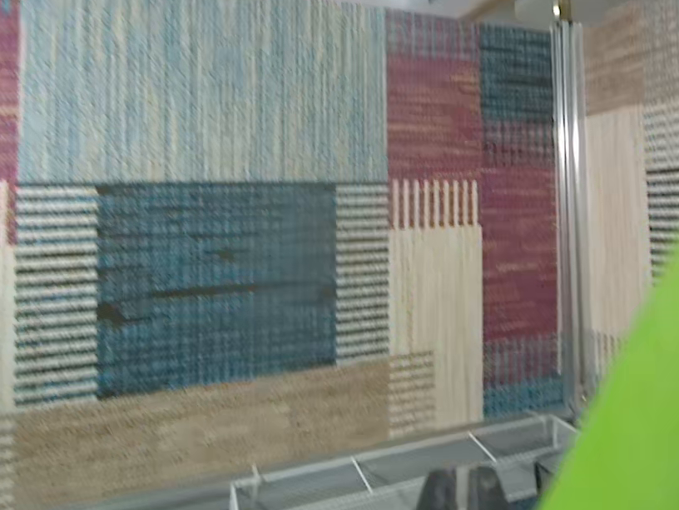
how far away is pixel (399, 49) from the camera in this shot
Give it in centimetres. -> That's 72.6 centimetres.
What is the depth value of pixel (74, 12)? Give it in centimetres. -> Around 64.0 centimetres.
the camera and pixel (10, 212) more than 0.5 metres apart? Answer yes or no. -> Yes.
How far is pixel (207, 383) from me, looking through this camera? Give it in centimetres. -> Estimated at 71.2 centimetres.
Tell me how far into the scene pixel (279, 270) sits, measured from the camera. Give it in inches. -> Close to 28.3 inches.
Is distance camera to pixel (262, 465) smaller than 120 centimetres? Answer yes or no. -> Yes.
